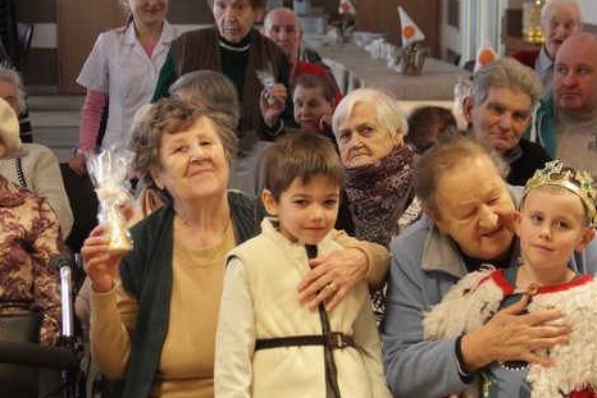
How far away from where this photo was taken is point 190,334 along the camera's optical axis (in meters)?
2.90

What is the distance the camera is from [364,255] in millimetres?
2794

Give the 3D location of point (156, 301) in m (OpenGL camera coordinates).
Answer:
(-0.34, -0.25, -2.89)

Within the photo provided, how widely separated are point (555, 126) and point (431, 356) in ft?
6.84

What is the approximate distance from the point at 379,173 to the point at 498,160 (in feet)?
2.29

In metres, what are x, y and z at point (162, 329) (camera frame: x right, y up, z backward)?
(-0.32, -0.31, -2.87)

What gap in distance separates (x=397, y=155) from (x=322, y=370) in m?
1.12

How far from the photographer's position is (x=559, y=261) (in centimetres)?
259

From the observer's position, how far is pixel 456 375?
103 inches

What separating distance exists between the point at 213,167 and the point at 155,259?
0.87ft

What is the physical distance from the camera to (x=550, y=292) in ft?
8.62

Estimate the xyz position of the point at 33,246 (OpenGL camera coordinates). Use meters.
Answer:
(-0.72, -0.13, -3.28)

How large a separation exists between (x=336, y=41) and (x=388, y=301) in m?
8.81

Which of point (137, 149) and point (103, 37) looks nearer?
point (137, 149)

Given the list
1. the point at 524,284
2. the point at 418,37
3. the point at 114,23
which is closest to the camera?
the point at 524,284

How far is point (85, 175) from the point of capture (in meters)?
4.09

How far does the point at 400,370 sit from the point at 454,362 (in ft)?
0.53

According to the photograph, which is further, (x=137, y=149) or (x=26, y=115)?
(x=26, y=115)

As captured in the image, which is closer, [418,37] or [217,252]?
[217,252]

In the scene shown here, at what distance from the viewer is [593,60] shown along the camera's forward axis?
441 cm

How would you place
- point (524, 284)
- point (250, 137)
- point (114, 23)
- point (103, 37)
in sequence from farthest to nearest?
point (114, 23) > point (103, 37) > point (250, 137) > point (524, 284)

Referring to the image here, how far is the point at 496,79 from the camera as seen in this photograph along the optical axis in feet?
13.0

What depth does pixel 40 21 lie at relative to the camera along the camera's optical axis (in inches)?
608
